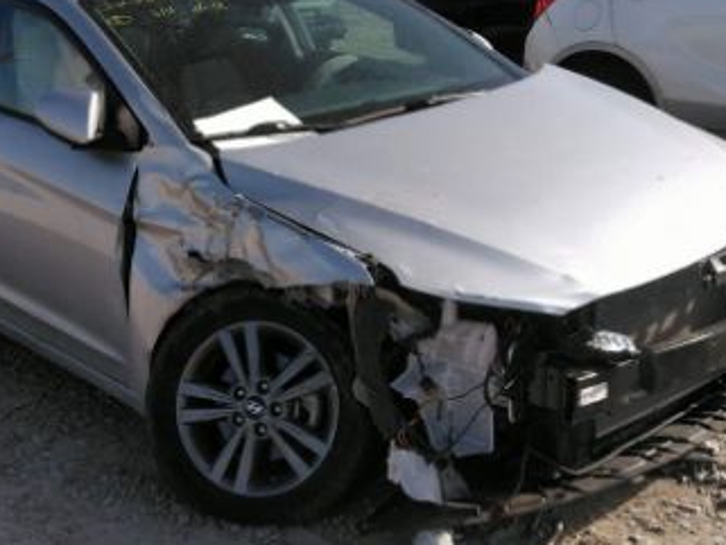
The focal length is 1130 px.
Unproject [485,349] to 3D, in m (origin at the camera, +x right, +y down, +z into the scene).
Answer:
(0.31, 0.19, 2.90)

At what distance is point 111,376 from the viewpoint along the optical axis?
12.0ft

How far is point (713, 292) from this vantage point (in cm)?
326

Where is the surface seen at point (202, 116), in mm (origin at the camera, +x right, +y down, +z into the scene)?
(-507, -492, 3546)

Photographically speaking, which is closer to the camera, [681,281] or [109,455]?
[681,281]

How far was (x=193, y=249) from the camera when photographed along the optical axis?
3260 millimetres

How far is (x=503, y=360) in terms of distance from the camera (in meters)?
2.88

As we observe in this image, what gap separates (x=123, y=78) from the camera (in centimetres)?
360

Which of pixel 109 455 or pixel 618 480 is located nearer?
pixel 618 480

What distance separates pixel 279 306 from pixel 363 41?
1.53 metres

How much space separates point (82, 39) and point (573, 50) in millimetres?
3985

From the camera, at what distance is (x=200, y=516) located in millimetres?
3424

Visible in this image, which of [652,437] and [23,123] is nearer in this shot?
[652,437]

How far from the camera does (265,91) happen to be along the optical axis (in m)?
3.75

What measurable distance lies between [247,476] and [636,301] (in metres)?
1.20

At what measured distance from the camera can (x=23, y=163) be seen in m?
3.85

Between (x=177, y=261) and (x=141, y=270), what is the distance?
16 cm

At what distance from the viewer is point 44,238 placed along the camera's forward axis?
12.5 ft

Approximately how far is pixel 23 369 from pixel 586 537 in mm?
2415

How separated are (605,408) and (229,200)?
117 cm

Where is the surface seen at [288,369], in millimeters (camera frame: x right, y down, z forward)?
(-207, 267, 3150)
